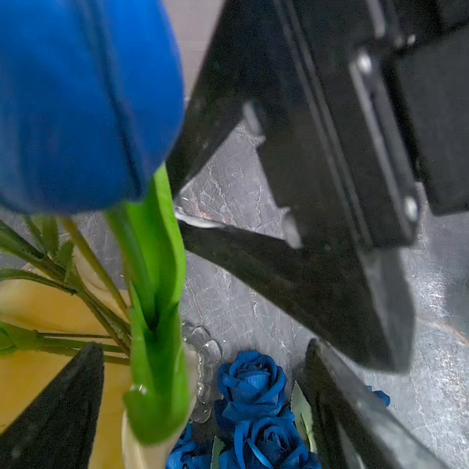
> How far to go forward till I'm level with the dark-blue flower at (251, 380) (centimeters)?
Roughly 10.6 centimeters.
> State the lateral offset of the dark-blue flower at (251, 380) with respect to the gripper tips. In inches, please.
Around 1.8 inches to the right.
